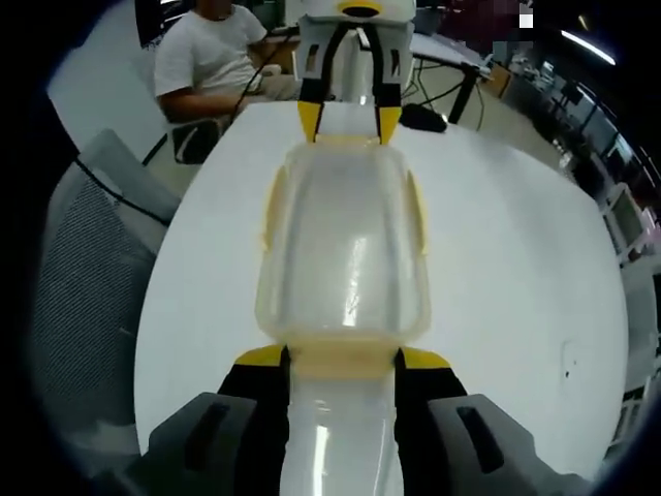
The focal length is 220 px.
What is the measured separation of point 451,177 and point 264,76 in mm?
858

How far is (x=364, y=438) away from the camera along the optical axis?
139 mm

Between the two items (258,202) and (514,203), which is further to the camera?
(514,203)

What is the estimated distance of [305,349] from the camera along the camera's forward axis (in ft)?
0.351

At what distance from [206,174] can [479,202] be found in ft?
1.311

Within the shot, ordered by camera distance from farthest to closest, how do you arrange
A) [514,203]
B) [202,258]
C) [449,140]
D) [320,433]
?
[449,140], [514,203], [202,258], [320,433]

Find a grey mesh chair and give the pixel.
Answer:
[88, 300]

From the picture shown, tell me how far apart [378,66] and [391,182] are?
0.108 m

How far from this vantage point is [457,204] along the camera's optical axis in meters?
0.255

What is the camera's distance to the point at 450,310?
193 mm

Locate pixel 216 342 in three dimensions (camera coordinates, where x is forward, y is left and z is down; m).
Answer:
(0.170, 0.115, 0.086)

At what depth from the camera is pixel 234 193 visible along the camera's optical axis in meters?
0.248

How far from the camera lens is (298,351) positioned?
0.107m

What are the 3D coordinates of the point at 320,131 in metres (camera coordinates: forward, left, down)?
(0.310, 0.028, -0.190)

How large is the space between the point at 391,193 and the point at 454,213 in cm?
11.6

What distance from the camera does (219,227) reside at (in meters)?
0.225

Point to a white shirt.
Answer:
(207,57)

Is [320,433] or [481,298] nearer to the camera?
[320,433]

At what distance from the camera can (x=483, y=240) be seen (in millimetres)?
233
